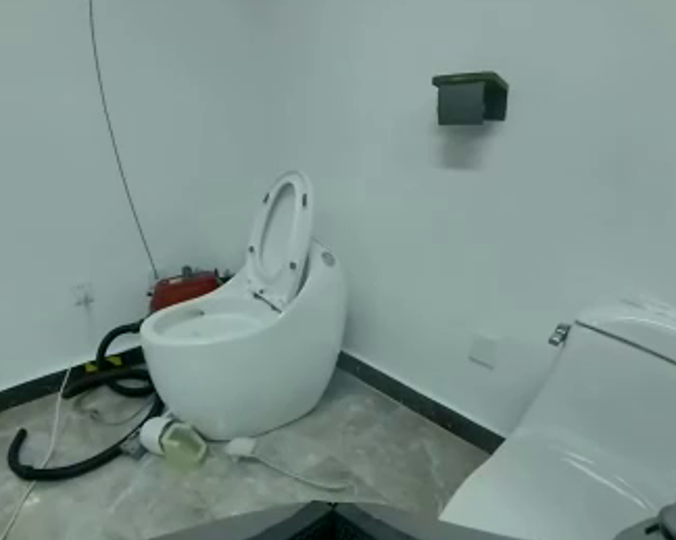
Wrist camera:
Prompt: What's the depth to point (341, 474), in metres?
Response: Approximately 0.807 metres.

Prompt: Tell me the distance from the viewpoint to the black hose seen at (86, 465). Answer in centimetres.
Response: Approximately 69.7 centimetres.

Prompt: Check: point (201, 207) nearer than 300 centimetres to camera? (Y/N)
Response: Y.

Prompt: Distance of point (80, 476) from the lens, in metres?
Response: 0.674 metres or so.

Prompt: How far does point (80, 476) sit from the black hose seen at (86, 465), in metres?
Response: approx 0.042 metres

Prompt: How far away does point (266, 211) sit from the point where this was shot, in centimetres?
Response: Approximately 113.2 centimetres.

